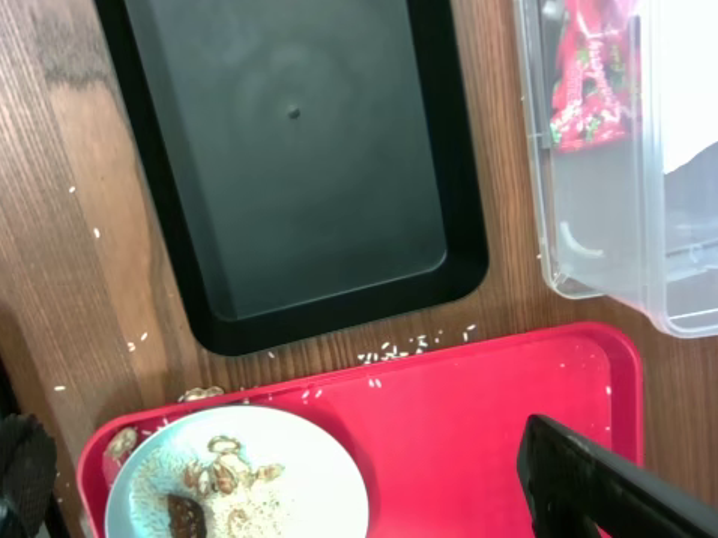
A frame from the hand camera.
fingertips to the black tray near [293, 95] along approach axis: 0.254 metres.
in-plane offset from the tool axis to the black tray near [293, 95]: Right 0.004 metres and up 0.035 metres.
the red tray near [424, 412] z distance from camera: 0.361 metres.
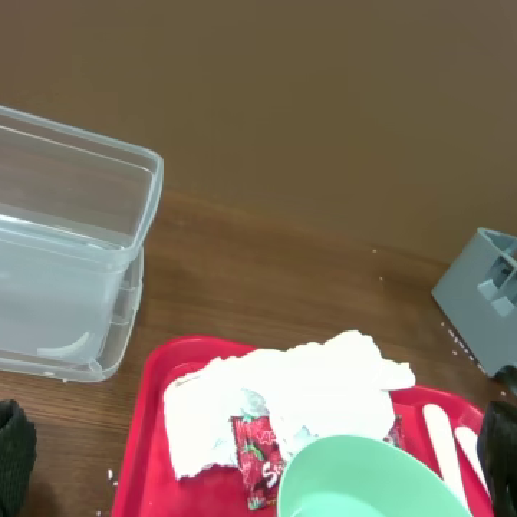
fingertips to the red tray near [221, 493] along approach axis: 0.113 metres.
in-plane offset from the tool axis to the red tray: Left 0.020 metres and down 0.171 metres.
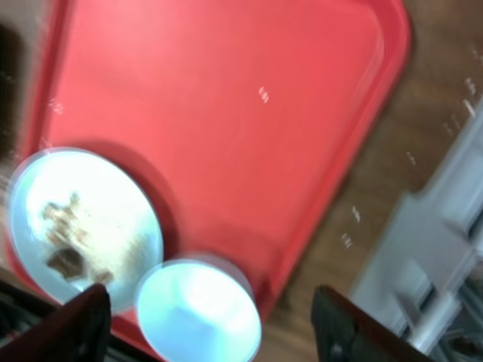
fingertips to the red tray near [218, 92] along approach axis: 0.229 metres.
in-plane offset from the tool axis to the red tray: Right 0.006 metres and up 0.021 metres.
